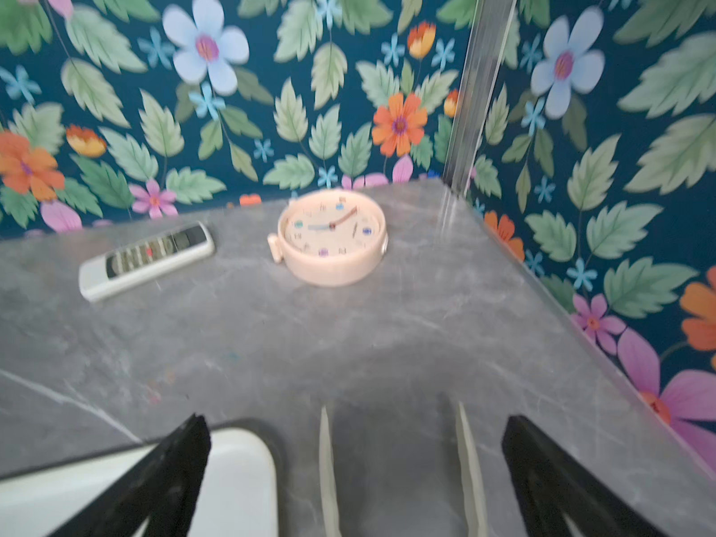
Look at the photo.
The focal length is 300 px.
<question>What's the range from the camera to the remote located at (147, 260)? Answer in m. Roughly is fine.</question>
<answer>The remote located at (147, 260) lies at roughly 0.33 metres from the camera.</answer>
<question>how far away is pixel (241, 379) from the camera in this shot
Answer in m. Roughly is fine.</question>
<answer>Relative to the camera, pixel (241, 379) sits at a depth of 0.26 metres.</answer>
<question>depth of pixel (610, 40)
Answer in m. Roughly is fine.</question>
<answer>Along the camera's viewing axis, pixel (610, 40) is 0.27 metres out.</answer>
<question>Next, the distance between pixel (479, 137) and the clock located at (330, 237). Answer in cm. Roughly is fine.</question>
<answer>The 3D distance between pixel (479, 137) and the clock located at (330, 237) comes to 30 centimetres.</answer>
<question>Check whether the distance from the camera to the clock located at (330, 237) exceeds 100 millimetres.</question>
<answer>Yes.</answer>
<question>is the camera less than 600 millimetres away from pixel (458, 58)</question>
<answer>Yes.</answer>
